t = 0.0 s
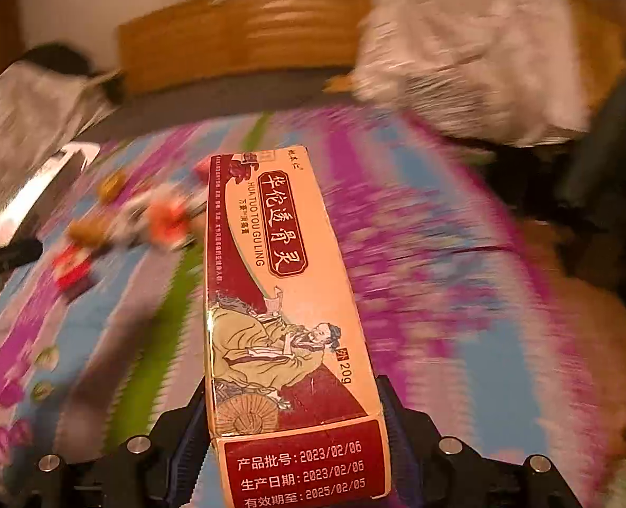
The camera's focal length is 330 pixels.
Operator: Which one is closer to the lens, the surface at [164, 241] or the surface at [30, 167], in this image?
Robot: The surface at [164, 241] is closer to the camera.
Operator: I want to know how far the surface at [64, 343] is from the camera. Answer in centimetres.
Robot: It's 29.6 centimetres away.
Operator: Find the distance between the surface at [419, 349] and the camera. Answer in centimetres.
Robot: That's 27.7 centimetres.
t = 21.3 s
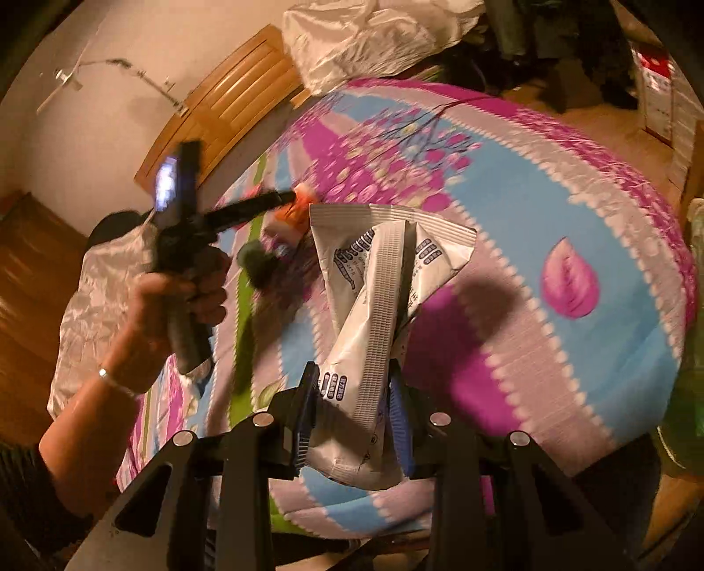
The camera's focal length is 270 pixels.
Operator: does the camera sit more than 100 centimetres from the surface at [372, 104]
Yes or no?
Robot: No
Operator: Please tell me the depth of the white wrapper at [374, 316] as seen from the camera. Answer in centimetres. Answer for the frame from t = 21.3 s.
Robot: Maybe 10.7 centimetres.
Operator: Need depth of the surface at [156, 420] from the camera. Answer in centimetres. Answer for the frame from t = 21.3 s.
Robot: It's 43.3 centimetres away.
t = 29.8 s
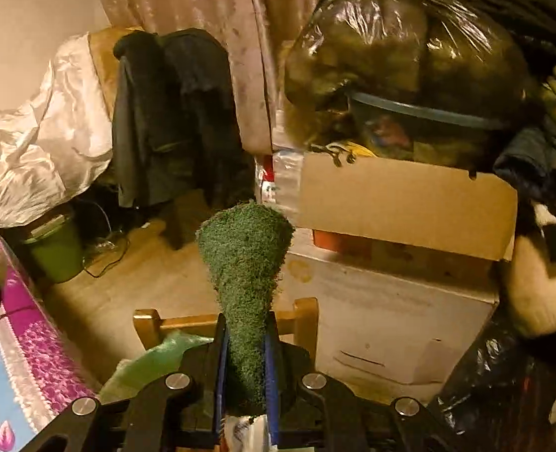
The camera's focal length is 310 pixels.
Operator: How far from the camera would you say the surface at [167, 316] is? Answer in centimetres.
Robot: Around 110.5 centimetres.
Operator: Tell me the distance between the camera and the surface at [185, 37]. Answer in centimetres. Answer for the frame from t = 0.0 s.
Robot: About 149.7 centimetres.
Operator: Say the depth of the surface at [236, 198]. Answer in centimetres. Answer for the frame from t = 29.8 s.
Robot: 149.2 centimetres, roughly.
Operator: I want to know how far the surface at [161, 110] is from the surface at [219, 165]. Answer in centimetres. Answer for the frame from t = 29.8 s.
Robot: Roughly 34.5 centimetres in a straight line.
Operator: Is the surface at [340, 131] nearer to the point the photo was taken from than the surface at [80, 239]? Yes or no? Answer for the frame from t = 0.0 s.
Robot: No
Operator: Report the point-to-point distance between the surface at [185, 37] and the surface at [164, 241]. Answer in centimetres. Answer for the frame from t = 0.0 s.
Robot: 177.2 centimetres
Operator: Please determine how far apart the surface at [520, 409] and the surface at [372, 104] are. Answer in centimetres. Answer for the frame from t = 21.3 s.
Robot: Somewhere around 55.3 centimetres.
